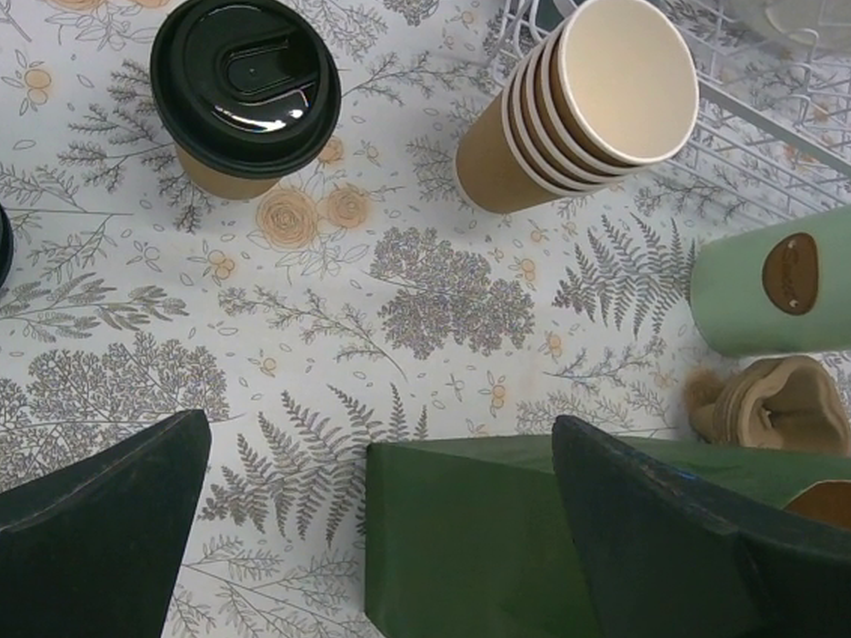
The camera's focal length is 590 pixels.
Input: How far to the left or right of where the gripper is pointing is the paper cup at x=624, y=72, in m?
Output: Right: 0.122m
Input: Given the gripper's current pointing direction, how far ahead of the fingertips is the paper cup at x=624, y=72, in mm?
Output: Approximately 218mm
